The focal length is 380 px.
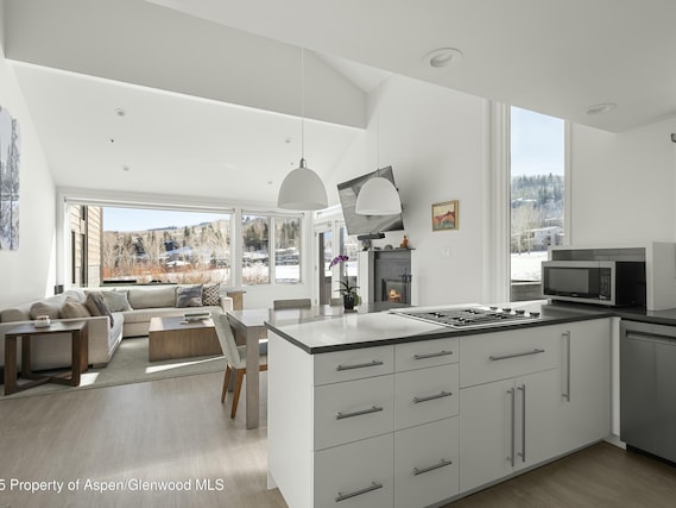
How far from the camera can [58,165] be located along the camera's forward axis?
5.80 meters

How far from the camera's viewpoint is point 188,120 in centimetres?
528

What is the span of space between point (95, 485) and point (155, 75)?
167 inches

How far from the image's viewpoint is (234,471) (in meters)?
2.16

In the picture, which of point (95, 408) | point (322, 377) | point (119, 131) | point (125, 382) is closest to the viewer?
point (322, 377)

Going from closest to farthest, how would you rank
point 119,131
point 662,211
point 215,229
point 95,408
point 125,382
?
point 662,211 → point 95,408 → point 125,382 → point 119,131 → point 215,229

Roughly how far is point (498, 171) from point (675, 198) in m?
1.56

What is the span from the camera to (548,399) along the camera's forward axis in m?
2.08

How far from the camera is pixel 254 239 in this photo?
26.1ft

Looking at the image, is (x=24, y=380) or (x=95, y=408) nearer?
(x=95, y=408)

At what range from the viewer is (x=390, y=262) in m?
5.50

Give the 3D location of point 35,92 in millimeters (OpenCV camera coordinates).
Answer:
(-3474, -1854, 4441)

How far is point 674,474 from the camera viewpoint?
208 centimetres

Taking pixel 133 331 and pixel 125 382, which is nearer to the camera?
pixel 125 382

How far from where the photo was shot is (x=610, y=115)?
245 centimetres

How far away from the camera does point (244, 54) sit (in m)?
4.98

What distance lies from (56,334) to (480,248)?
4.39 m

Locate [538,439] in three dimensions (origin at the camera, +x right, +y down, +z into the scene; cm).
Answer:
(107, 98, 203)

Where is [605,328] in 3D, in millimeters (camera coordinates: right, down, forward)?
(1652, 462, 2353)

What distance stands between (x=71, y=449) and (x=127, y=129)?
4197 mm

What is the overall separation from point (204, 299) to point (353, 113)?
3915 mm

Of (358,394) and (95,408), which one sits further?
(95,408)

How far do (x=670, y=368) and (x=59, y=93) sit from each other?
20.1 ft
